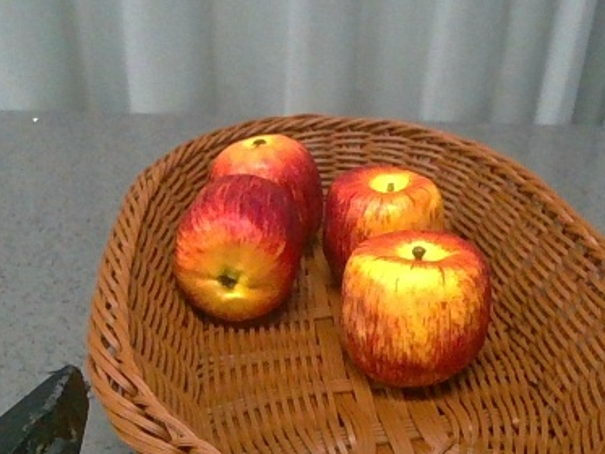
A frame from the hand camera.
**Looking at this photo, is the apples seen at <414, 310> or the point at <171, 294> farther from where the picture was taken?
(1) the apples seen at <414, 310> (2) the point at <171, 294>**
2

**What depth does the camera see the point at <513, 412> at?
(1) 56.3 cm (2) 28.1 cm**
2

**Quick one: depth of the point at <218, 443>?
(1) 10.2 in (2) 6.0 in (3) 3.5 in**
1

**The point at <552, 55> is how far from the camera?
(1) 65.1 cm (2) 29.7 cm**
1

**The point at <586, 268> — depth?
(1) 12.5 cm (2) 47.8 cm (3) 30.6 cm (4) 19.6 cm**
3

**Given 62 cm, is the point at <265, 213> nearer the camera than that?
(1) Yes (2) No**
1

